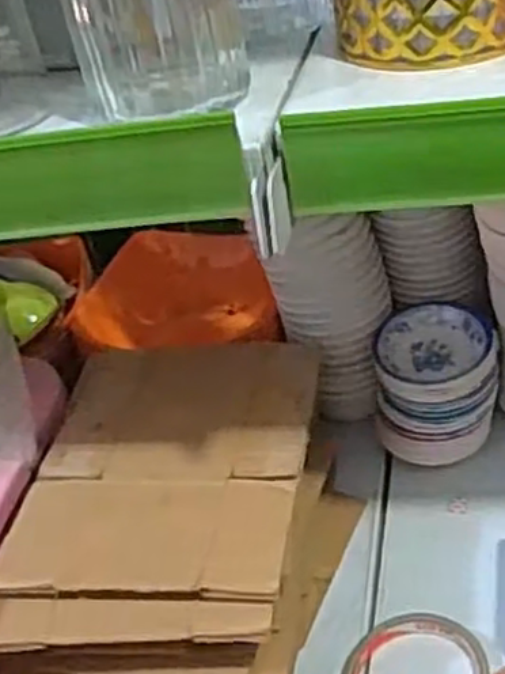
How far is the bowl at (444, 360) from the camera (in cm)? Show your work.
Edge pixels: (375, 353), (497, 353)
Real span ≈ 9.2 cm
Span in pixels = 497 - 375 = 122 px
Focal length ≈ 900 px
Distance from the camera = focal length · real span / span in pixels = 900 · 9.2 / 122 = 67.9 cm
